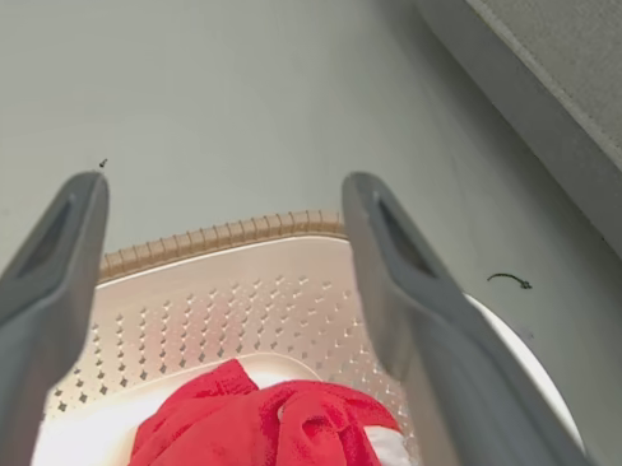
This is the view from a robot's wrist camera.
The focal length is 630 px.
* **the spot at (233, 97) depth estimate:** 0.526 m
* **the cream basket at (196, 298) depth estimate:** 0.322 m
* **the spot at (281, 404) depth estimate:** 0.305 m
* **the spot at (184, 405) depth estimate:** 0.356 m
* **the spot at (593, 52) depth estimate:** 0.399 m
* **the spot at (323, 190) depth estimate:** 0.503 m
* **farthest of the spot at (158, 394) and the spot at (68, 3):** the spot at (68, 3)
